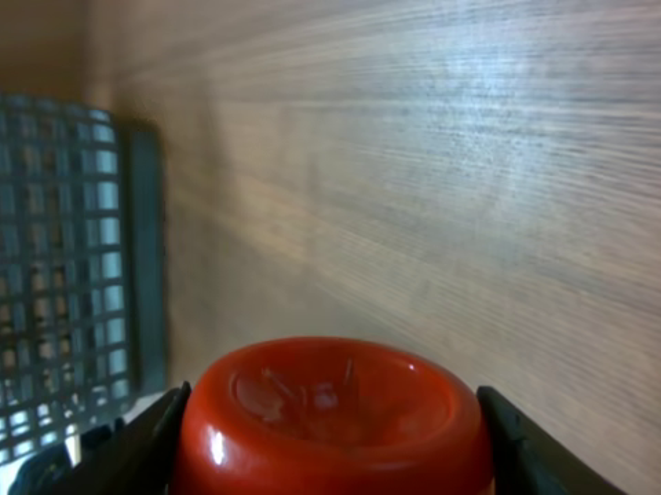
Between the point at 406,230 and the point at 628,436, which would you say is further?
the point at 406,230

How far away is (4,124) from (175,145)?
14.1cm

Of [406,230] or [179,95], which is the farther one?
[179,95]

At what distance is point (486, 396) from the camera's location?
0.09 m

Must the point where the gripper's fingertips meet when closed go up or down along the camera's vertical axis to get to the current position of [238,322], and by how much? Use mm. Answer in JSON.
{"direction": "down", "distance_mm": 26}

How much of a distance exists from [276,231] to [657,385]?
0.23 metres

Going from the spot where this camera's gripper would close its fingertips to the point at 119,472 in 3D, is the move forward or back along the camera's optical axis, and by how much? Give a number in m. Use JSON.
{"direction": "back", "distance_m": 0.033}

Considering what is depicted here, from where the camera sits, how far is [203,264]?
40.9 cm

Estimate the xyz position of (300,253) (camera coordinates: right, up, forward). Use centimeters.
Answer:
(-1.9, -0.4, 28.3)

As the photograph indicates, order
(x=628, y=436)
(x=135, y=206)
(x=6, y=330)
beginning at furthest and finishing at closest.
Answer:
1. (x=135, y=206)
2. (x=6, y=330)
3. (x=628, y=436)

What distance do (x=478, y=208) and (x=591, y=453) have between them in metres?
0.10

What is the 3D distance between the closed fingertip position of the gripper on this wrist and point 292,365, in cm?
1.3

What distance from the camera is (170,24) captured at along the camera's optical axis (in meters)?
0.42

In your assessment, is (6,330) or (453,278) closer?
(453,278)

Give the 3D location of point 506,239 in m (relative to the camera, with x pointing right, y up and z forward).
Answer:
(0.068, 0.003, 0.173)

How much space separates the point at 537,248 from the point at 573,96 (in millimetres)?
54

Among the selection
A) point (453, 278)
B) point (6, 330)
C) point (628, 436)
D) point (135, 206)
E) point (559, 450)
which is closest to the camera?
point (559, 450)

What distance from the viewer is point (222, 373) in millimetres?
90

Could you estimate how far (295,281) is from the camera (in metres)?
0.29

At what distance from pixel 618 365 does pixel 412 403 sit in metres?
0.10

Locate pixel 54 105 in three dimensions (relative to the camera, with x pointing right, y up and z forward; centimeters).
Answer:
(-25.8, 13.3, 41.6)

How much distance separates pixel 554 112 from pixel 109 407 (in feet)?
1.67

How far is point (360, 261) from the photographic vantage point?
0.789 ft

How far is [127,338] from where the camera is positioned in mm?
484

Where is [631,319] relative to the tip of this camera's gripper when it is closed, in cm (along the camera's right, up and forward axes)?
(9.6, 1.1, 4.6)

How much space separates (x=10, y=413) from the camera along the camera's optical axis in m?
0.42

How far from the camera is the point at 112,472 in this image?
0.199ft
